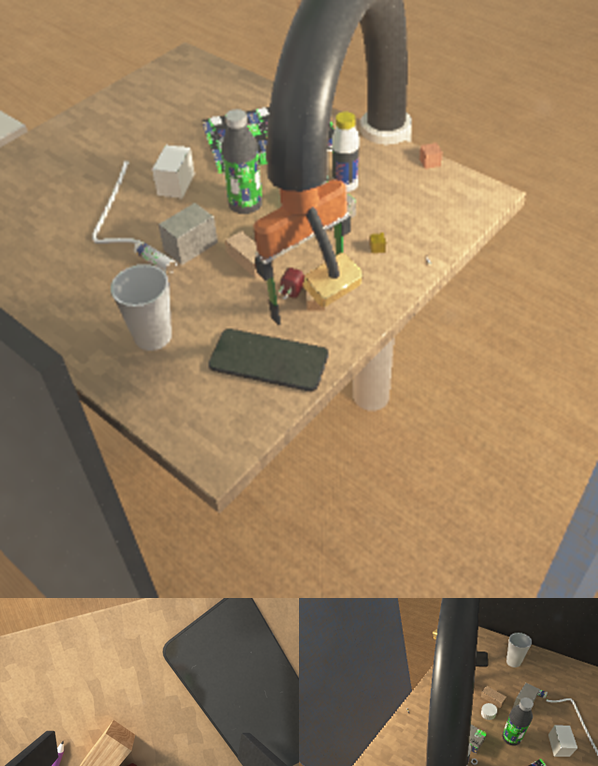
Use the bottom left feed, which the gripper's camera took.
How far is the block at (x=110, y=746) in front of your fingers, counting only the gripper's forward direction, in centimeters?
2.9 cm
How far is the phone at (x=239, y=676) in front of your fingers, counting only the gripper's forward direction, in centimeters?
3.9 cm
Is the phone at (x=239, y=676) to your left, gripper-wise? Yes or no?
No
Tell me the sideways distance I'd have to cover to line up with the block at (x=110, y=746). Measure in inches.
1.2 in to the left
